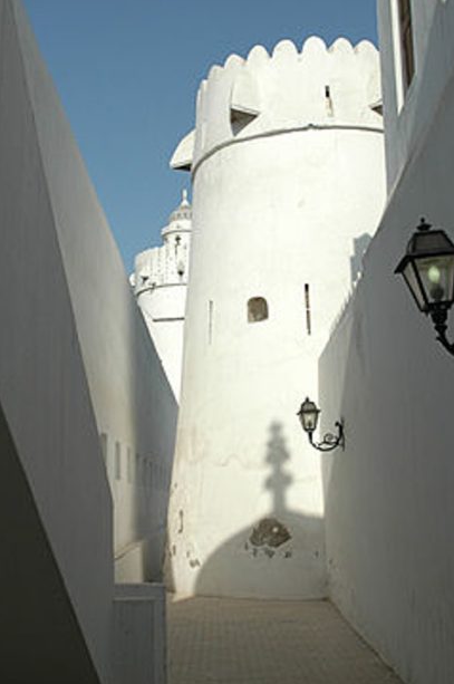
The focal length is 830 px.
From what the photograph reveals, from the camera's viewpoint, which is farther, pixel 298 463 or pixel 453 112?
pixel 298 463

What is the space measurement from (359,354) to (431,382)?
3.16m

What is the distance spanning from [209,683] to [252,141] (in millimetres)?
10290

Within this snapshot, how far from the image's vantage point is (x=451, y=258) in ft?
12.6

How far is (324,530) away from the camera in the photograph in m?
13.1

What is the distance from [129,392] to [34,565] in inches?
482

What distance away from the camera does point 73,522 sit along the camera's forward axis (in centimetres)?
374

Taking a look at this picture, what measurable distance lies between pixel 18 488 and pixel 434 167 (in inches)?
148

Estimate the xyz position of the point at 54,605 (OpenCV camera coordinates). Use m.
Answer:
(-0.78, 1.19, 3.72)

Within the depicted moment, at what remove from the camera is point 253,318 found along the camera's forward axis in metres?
14.5

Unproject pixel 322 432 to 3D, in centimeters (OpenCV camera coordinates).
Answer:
(147, 139, 1274)

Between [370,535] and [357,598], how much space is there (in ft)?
4.61

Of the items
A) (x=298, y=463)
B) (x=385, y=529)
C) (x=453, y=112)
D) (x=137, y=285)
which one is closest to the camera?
(x=453, y=112)

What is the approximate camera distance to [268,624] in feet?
34.3

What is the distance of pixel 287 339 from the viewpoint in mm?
14012

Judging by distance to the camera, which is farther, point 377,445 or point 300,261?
point 300,261

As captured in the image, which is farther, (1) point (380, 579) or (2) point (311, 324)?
(2) point (311, 324)

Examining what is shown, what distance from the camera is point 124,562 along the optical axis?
12606 millimetres

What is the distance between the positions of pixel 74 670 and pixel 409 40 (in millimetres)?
6657

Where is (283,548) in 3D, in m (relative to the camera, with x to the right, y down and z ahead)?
(0.90, 3.27, 13.13)

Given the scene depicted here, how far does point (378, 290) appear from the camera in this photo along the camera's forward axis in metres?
7.68

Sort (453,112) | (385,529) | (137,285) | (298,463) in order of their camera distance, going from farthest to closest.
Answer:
(137,285) > (298,463) > (385,529) > (453,112)

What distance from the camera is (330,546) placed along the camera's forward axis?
40.2 ft
